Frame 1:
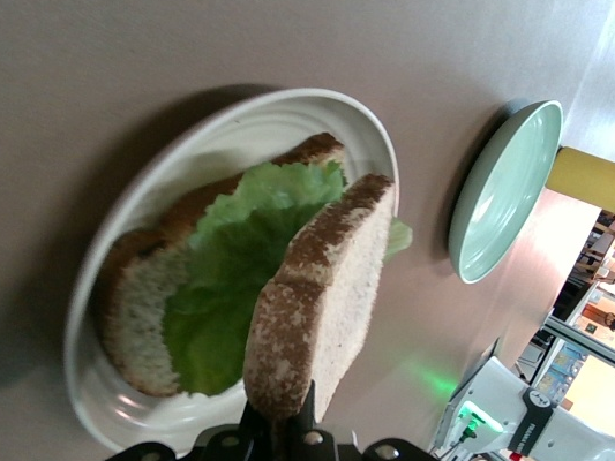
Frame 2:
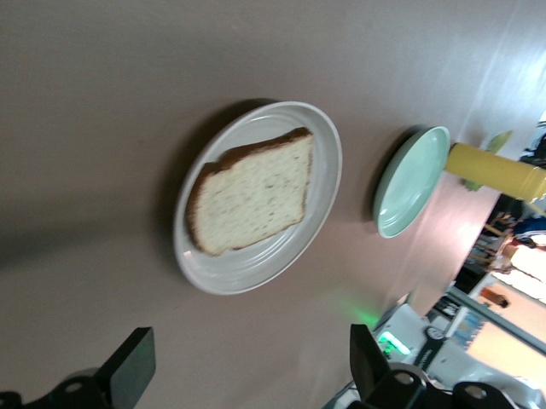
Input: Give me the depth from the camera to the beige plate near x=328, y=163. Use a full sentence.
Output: Looking through the camera, the beige plate near x=328, y=163 is about 0.36 metres away.
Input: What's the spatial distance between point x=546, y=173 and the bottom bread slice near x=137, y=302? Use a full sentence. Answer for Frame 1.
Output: The distance separating point x=546, y=173 and the bottom bread slice near x=137, y=302 is roughly 0.49 metres.
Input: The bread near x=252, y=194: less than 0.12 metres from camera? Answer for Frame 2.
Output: No
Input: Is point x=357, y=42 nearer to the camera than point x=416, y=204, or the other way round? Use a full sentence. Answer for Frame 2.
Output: Weighing point x=416, y=204 against point x=357, y=42 for camera distance, the nearer is point x=357, y=42.
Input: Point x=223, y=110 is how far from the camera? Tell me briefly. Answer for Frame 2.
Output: The range from the camera to point x=223, y=110 is 0.26 metres.
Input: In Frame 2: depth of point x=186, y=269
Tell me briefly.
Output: In camera coordinates, point x=186, y=269 has a depth of 0.28 metres.
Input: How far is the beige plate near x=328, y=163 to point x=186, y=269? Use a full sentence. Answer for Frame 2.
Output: From the beige plate near x=328, y=163 to point x=186, y=269 it is 0.19 metres.
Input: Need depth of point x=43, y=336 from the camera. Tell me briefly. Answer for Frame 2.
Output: The z-distance from the camera to point x=43, y=336 is 0.24 metres.
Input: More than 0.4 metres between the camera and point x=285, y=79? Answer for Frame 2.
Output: No
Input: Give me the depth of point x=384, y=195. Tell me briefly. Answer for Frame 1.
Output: From the lens, point x=384, y=195 is about 0.18 metres away.
